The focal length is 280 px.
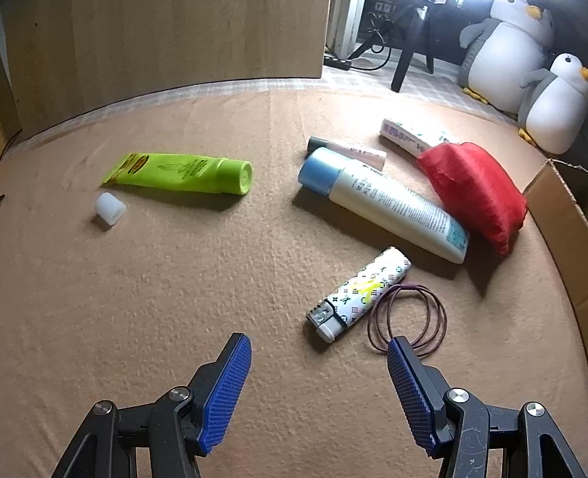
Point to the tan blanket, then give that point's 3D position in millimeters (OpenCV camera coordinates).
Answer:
(136, 296), at (-111, 37, 172)

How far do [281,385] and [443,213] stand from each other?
0.557ft

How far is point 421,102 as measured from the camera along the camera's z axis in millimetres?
350

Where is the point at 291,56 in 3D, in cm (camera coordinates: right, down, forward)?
(-1.0, -26.0, 33.6)

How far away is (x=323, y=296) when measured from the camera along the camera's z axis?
178 millimetres

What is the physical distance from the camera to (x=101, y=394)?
131mm

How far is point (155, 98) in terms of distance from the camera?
330mm

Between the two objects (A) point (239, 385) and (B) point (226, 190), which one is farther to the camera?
(B) point (226, 190)

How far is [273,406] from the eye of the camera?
0.454 feet

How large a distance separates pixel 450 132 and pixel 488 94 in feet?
0.756

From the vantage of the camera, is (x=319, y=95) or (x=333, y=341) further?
(x=319, y=95)

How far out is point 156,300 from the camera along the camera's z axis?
17.1cm

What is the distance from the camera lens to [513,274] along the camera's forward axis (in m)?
0.193

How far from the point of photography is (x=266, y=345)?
15.9cm

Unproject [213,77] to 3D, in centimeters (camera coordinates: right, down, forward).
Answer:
(-12.0, -23.4, 34.6)

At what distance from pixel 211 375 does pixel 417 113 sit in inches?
14.79

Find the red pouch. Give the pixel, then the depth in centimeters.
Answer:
(471, 191), 18.2 centimeters

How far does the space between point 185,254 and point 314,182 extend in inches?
4.31
